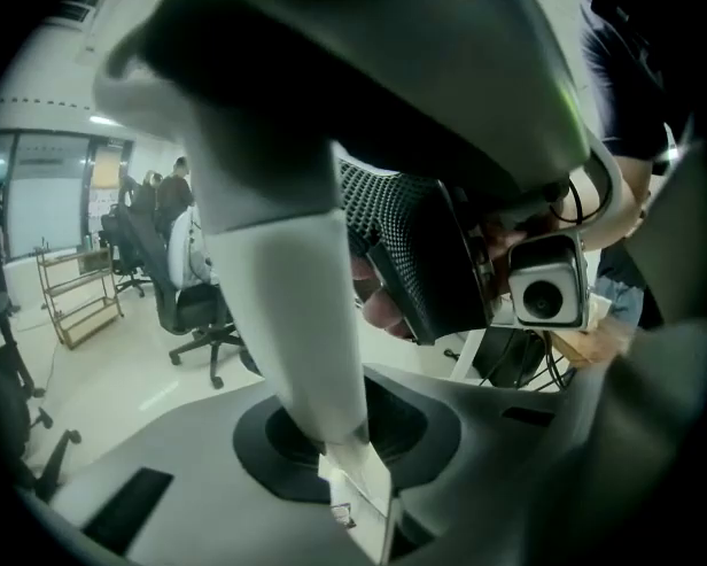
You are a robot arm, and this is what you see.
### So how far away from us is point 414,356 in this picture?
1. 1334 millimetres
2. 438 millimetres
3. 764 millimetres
1.

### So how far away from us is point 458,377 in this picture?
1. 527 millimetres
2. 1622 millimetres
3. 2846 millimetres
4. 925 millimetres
4.

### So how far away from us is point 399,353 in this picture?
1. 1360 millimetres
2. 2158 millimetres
1.

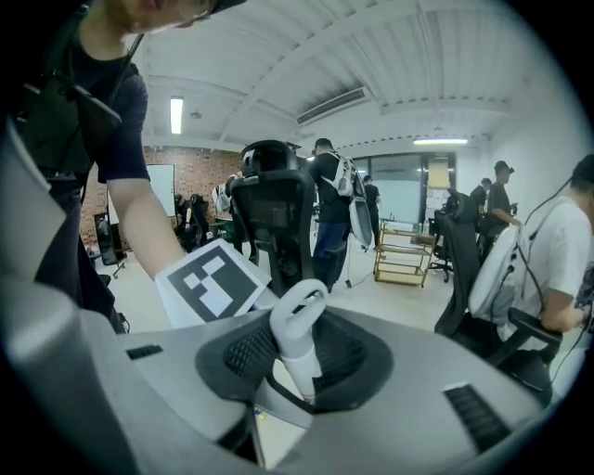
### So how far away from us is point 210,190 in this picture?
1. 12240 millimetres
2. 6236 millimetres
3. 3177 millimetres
3.

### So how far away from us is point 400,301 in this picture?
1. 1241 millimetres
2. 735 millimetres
1.

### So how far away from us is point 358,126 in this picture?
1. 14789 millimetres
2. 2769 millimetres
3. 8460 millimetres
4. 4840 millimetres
2.

